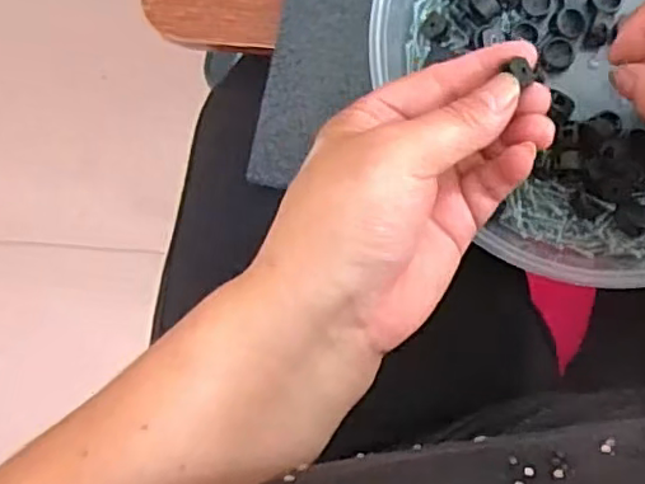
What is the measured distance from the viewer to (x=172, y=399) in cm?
24.9

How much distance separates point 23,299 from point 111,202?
17.5cm

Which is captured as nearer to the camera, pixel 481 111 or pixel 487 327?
pixel 481 111

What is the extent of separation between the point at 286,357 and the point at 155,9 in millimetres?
245

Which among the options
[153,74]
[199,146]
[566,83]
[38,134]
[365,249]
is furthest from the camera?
[153,74]

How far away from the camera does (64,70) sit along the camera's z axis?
1136mm

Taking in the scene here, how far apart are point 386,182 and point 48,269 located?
928 millimetres

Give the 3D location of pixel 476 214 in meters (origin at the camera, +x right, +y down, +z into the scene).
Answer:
(0.063, -0.011, 0.292)

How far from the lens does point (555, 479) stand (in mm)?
167

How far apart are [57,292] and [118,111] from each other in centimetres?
27.3

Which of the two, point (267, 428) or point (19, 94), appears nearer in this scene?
point (267, 428)

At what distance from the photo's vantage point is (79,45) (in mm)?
1149

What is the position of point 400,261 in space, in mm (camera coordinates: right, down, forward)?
(28, 6, 257)

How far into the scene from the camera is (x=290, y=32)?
38.8 cm

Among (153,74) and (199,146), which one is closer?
(199,146)

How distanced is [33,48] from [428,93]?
99.4cm

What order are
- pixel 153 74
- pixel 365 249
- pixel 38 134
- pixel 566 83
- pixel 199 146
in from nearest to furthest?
pixel 365 249 < pixel 566 83 < pixel 199 146 < pixel 38 134 < pixel 153 74

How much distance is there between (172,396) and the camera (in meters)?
0.249

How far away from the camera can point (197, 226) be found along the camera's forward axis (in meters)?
0.427

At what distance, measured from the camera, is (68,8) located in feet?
3.846

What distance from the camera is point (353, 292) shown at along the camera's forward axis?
25.2 centimetres

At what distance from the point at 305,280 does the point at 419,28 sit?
0.185m

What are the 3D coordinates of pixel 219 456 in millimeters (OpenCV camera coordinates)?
(-31, 68, 251)
